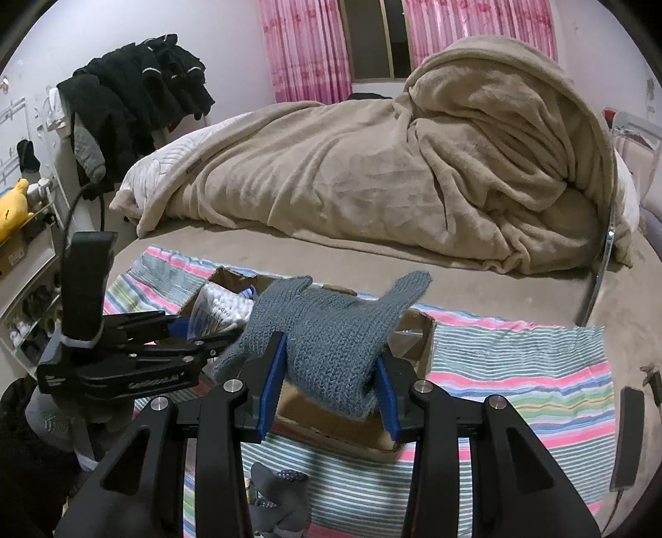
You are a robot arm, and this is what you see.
How far away from the viewer does the point at (212, 80) sit? -> About 167.9 cm.
Please tell me the depth of the point at (349, 334) as seen from the camera. -> About 10.4 cm.
Next, the distance between the point at (290, 347) and the point at (476, 259). -> About 38.7 cm.
i need the depth for the point at (251, 75) -> About 207.3 cm.
What depth would a depth sensor at the camera report for the point at (498, 98)? -> About 24.0 cm.
Camera-to-point at (290, 347) range? -> About 11.2 cm.
